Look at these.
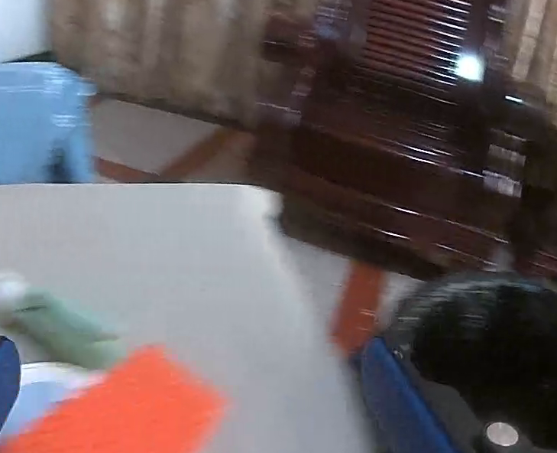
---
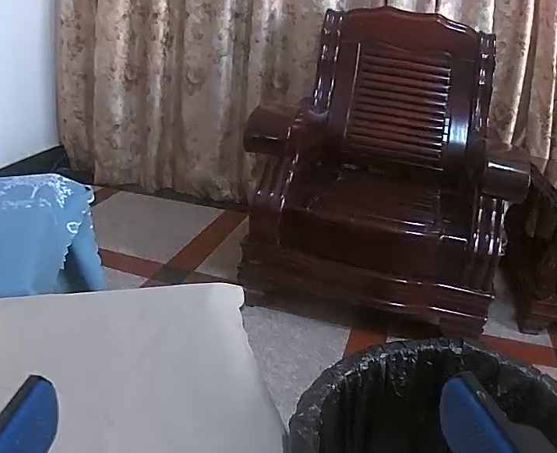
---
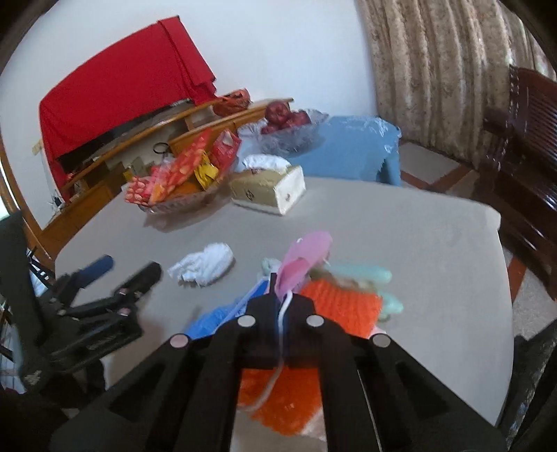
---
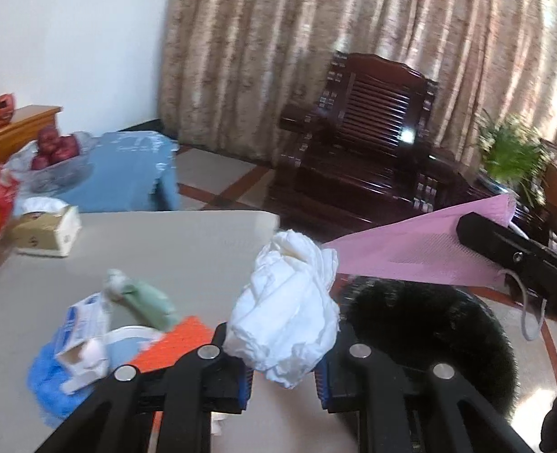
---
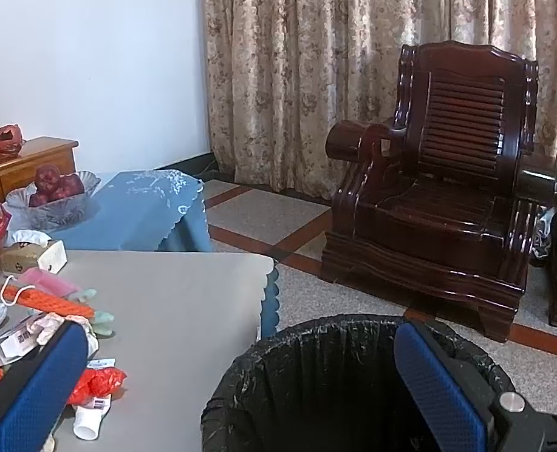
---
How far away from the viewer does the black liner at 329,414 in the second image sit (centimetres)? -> Looks like 47 cm.
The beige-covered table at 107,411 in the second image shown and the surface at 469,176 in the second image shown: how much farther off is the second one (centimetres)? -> 100 cm.
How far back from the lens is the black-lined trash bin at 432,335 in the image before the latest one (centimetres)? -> Around 43 cm.
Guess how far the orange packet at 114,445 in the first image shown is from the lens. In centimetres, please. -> Its depth is about 20 cm.
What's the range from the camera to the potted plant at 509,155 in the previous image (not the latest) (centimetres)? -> I'd estimate 103 cm.
